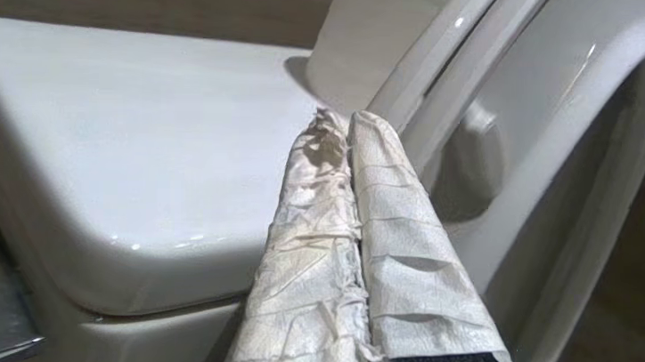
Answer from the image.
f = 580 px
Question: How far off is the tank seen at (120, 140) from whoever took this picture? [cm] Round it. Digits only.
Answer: 21

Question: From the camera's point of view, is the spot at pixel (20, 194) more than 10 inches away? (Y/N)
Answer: N

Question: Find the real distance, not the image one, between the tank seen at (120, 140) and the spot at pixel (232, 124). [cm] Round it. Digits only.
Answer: 6

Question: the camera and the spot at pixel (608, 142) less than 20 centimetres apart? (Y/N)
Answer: N

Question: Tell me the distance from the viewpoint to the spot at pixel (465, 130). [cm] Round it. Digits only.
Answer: 18

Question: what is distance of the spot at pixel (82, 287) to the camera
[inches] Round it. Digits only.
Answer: 7

